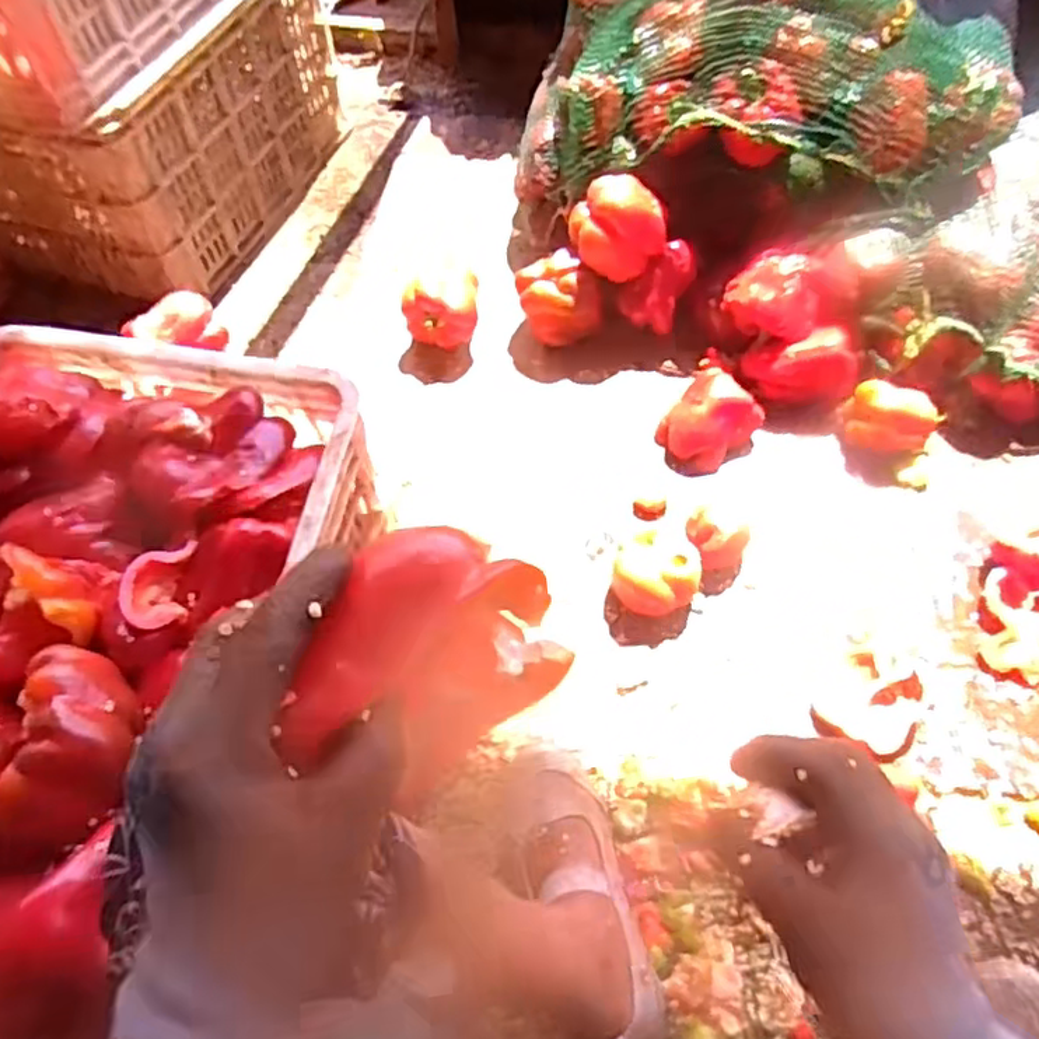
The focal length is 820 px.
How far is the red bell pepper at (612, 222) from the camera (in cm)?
97.6
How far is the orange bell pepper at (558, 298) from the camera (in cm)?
103.1
